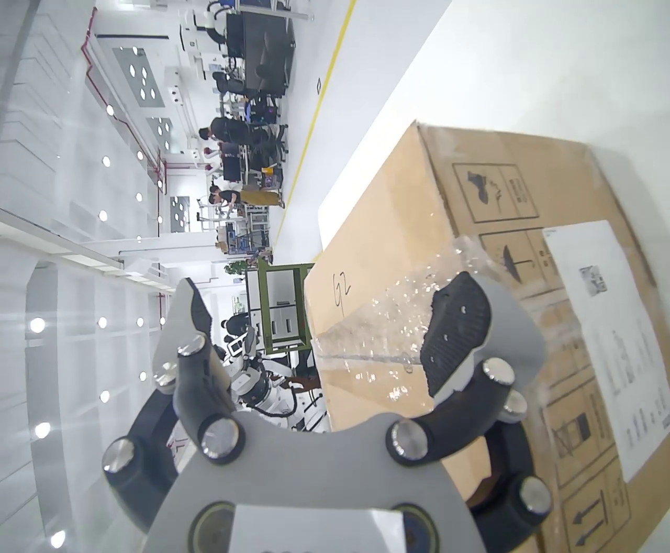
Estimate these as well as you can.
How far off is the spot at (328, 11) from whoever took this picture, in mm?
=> roughly 2168 mm
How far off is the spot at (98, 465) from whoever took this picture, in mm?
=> roughly 4577 mm
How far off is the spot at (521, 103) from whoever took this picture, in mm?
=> roughly 210 mm
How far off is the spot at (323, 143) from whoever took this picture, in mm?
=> roughly 2631 mm
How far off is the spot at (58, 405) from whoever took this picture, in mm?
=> roughly 4193 mm
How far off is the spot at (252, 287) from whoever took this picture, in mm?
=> roughly 2068 mm
